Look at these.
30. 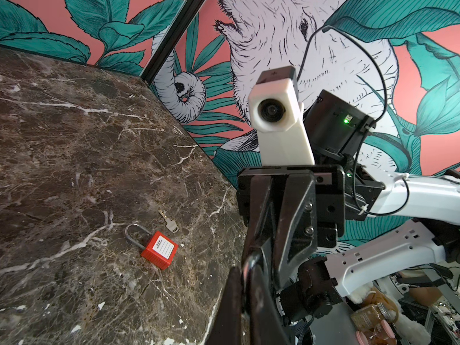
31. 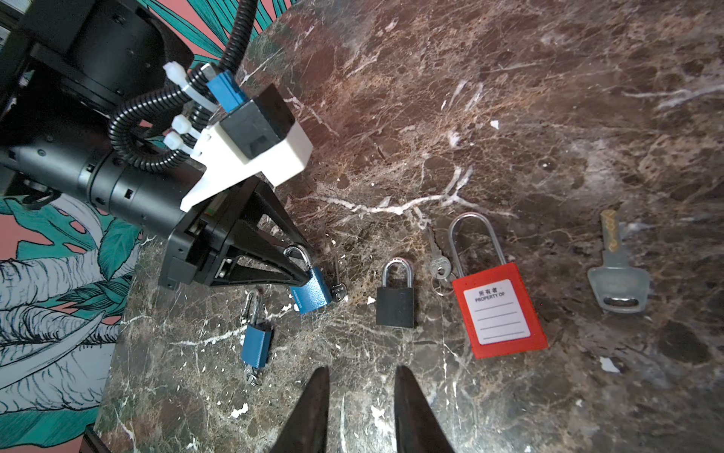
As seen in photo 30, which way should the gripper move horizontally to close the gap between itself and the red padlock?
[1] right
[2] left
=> [2]
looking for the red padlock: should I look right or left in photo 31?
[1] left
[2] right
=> [2]
